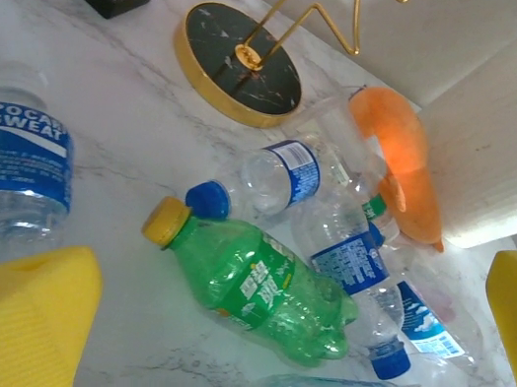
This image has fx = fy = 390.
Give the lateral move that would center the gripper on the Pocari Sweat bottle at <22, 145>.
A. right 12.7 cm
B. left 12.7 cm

B.

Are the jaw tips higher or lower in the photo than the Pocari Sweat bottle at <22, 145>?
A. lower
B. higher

A.

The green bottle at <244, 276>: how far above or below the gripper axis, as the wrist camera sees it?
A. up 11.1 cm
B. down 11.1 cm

B.

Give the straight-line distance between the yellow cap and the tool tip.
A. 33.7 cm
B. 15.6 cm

B.

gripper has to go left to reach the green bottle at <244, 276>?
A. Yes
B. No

A.

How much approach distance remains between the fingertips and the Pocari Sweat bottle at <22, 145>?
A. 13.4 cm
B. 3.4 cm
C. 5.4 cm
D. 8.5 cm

D.

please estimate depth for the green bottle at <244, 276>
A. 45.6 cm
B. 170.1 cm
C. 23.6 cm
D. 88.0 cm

C.

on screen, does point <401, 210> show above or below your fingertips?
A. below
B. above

B.

